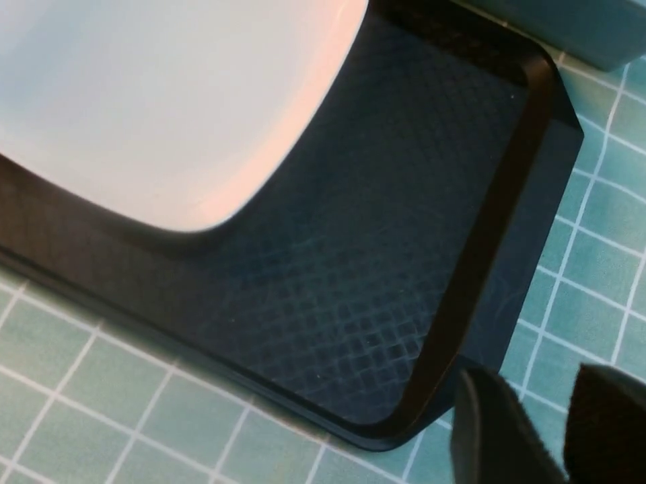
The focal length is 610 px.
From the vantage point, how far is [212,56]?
0.401 meters

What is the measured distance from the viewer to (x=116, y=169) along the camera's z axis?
0.367 meters

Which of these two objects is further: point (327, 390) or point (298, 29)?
point (298, 29)

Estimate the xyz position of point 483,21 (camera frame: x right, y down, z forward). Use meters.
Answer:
(0.115, -0.158, 0.442)

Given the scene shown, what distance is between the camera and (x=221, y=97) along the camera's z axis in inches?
15.40

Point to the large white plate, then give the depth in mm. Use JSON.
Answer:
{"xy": [131, 95], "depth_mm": 385}

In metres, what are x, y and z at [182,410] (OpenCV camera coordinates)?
(-0.078, 0.094, 0.337)

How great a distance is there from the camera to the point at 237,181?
0.368 metres

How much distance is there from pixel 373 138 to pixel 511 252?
0.117 metres

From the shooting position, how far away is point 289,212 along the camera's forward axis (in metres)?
0.382

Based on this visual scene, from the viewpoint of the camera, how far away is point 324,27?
0.407m

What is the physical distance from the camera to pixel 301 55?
404 mm

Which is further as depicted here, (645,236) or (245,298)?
(645,236)

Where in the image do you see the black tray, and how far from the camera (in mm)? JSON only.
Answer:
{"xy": [346, 268], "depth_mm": 376}

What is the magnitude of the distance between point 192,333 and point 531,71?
29.6cm

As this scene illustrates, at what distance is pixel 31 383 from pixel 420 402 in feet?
0.702

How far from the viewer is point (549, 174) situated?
38.4cm

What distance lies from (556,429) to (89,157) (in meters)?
0.324
